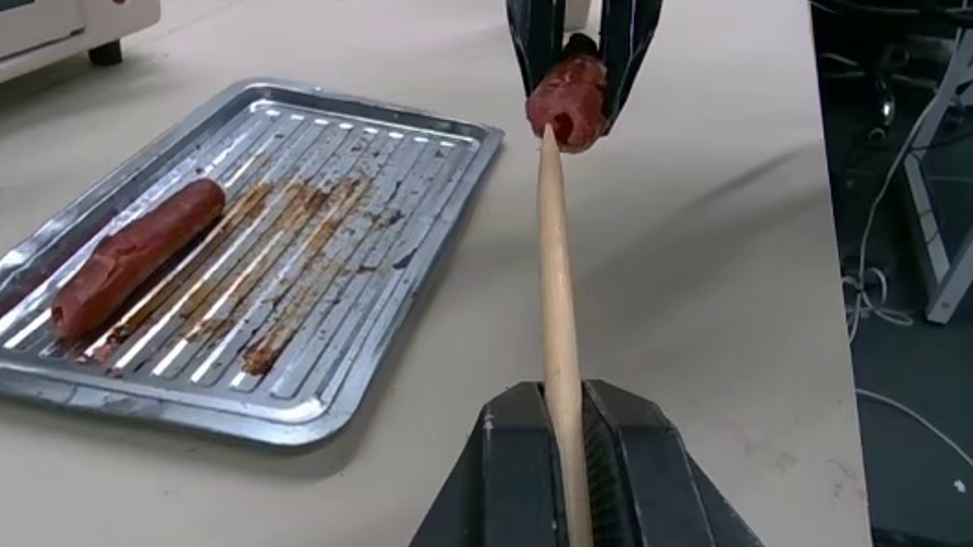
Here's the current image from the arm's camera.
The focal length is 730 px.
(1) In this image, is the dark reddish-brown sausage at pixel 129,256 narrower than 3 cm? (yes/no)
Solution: Yes.
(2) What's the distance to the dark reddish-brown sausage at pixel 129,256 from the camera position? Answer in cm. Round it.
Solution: Looks like 24 cm.
